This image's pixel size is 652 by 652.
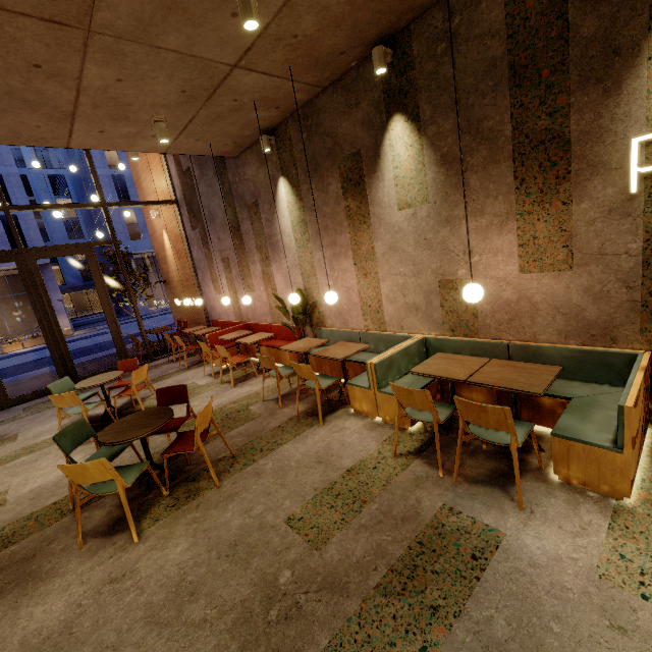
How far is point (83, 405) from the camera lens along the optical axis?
523cm

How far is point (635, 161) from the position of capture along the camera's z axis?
2.77 metres

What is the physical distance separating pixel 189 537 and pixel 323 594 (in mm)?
1389

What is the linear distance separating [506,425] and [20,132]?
6.97 m

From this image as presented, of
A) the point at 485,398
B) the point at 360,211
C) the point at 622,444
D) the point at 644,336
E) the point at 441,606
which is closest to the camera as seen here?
the point at 441,606

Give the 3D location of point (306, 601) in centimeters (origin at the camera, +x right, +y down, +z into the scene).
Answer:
(-13, 185, 218)

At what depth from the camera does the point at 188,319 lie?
41.1ft

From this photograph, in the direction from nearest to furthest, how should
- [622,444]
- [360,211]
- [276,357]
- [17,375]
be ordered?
[622,444] < [360,211] < [276,357] < [17,375]

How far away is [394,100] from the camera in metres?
4.18

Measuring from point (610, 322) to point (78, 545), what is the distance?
18.0ft

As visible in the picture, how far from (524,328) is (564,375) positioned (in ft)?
2.09

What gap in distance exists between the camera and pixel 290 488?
3.29 metres

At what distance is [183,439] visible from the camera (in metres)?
3.74

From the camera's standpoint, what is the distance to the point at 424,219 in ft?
14.2

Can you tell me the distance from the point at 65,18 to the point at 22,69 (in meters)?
1.00

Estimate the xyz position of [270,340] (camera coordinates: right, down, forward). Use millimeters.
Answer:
(-1334, 355, 7832)

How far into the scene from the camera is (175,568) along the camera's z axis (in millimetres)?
2617

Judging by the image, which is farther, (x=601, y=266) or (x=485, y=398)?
(x=485, y=398)

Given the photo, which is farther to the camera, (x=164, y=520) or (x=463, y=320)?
(x=463, y=320)

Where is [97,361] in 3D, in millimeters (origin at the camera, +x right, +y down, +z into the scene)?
(-8128, 1249, 11586)

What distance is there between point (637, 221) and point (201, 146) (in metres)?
6.60

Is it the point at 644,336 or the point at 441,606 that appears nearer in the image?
the point at 441,606

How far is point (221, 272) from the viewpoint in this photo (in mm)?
9297
